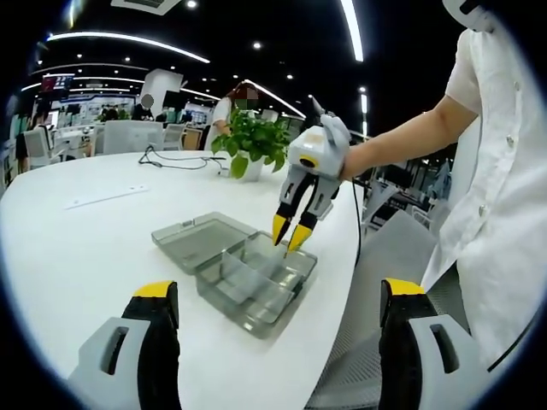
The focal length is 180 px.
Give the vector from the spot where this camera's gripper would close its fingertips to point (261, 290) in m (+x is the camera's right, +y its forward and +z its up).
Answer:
(-0.027, 0.113, -0.062)

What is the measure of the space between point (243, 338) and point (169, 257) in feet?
0.497

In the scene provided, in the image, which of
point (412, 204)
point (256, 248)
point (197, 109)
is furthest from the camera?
point (197, 109)

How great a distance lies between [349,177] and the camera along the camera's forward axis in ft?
0.908

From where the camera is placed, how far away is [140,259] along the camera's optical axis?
21.7 cm

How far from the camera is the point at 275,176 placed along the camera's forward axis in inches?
40.41

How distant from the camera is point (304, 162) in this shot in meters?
0.235

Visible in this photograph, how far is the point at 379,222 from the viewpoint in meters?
2.640

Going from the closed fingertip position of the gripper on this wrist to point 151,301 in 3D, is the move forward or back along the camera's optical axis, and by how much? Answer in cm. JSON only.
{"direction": "back", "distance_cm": 5.2}

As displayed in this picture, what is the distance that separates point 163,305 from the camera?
65mm

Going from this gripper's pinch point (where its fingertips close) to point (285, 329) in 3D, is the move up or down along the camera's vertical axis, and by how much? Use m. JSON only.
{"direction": "down", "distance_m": 0.104}

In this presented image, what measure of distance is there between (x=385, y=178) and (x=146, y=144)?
3.603m

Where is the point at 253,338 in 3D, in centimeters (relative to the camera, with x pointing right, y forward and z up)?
(-2.9, 16.9, -16.0)

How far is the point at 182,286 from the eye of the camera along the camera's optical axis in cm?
20.8

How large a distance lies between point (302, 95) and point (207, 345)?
5.575m

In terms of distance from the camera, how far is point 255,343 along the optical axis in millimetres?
162

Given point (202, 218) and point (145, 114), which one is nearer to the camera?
point (202, 218)

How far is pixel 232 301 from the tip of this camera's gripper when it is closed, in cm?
9.0

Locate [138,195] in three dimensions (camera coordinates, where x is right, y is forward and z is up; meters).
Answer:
(-0.388, 0.390, 0.024)

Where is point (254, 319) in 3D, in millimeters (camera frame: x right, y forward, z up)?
(-24, 158, -120)

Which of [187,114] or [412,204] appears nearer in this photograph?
[412,204]

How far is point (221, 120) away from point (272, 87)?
4.075m

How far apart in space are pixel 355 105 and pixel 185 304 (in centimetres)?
537.4

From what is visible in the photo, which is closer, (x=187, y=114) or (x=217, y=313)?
(x=217, y=313)

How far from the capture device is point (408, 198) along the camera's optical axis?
7.603ft

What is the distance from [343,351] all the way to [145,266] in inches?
12.20

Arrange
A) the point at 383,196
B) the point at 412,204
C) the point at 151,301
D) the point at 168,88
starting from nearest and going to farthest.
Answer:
the point at 151,301
the point at 383,196
the point at 412,204
the point at 168,88
